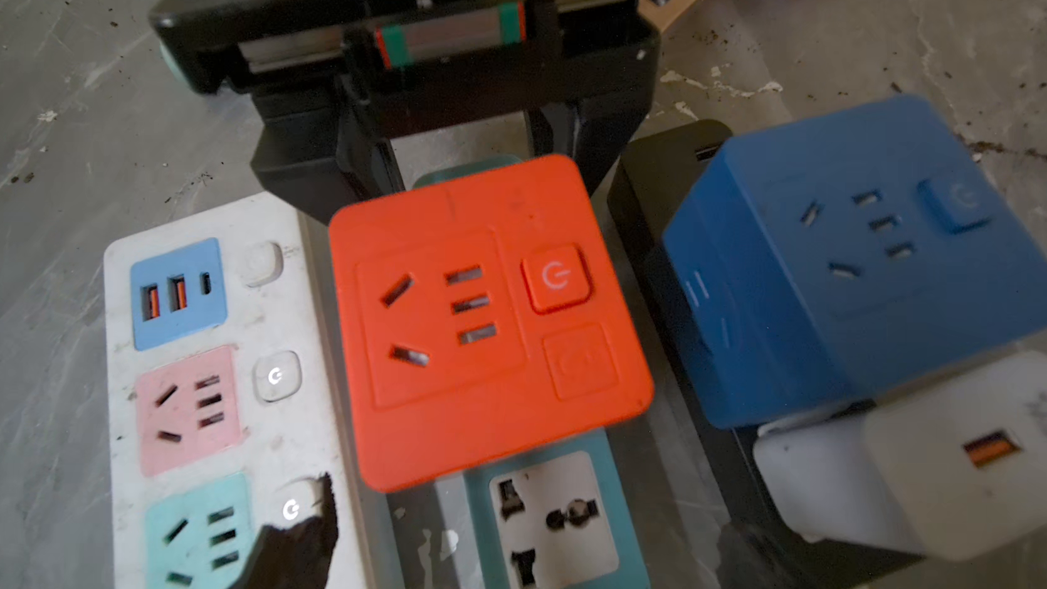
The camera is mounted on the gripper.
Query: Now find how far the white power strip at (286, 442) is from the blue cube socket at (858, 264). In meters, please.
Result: 0.165 m
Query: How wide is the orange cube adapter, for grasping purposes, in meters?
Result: 0.059 m
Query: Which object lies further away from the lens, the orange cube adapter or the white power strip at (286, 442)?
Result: the white power strip
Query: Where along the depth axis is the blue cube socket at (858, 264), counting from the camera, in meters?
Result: 0.088 m
